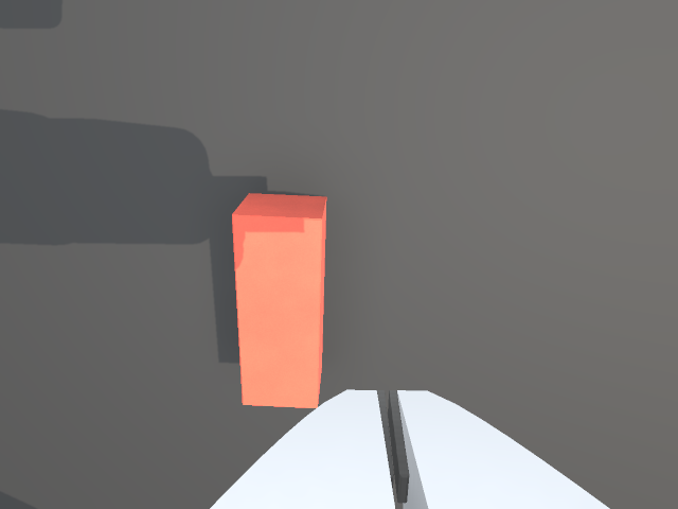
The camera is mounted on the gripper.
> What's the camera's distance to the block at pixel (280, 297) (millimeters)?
230 mm or so.
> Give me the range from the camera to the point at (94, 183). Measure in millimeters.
I'd say 251 mm.
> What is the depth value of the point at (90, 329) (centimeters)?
Maybe 28.8 cm.
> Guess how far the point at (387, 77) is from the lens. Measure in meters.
The depth is 0.226 m.
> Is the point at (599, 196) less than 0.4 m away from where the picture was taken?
yep
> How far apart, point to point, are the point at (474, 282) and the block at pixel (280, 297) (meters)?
Estimated: 0.116 m.
